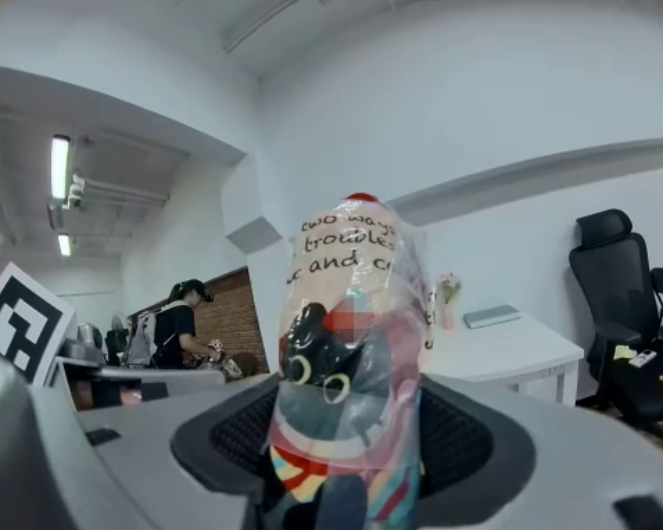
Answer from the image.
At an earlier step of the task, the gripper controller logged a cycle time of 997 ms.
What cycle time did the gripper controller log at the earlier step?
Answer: The gripper controller logged a cycle time of 997 ms.
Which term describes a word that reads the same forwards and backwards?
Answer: A palindrome
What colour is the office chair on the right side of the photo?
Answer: Black
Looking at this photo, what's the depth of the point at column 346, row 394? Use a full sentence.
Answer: From the viewpoint of this photo, the point at column 346, row 394 is 2.9 inches away.
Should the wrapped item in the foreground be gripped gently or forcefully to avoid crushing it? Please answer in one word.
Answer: Gently
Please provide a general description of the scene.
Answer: The photo shows an indoor room with pale walls, where a clear-wrapped item with a cartoon design and printed lettering stands in the foreground. A person wearing a dark cap is to the left, near a brick-patterned surface. A desk and an office chair are to the right.
